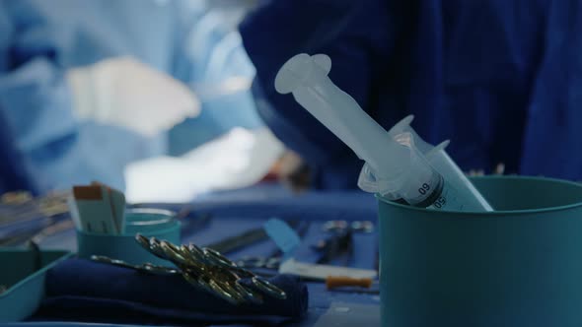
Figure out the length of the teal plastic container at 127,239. about 10.5cm
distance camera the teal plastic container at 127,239 about 82.2cm
